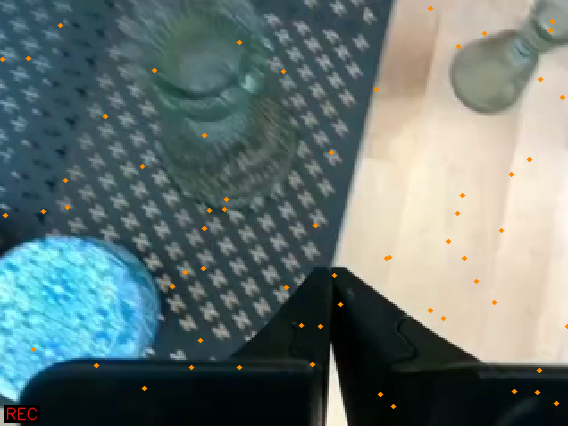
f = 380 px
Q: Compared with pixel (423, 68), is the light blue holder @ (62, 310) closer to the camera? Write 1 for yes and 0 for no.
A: 1
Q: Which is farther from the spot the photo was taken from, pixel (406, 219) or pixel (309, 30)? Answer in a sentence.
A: Pixel (406, 219) is farther.
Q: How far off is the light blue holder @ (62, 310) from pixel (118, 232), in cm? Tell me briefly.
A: Roughly 5.2 cm.
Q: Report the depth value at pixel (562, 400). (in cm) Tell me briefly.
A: Depth: 3.4 cm.
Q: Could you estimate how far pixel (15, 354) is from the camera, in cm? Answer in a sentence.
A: I'd estimate 13.9 cm.
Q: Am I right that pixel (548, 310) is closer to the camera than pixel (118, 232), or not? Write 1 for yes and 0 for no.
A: 0
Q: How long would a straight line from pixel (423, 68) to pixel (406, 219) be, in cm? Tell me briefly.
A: ~14.4 cm
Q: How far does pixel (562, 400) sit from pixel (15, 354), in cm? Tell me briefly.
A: Roughly 16.4 cm.
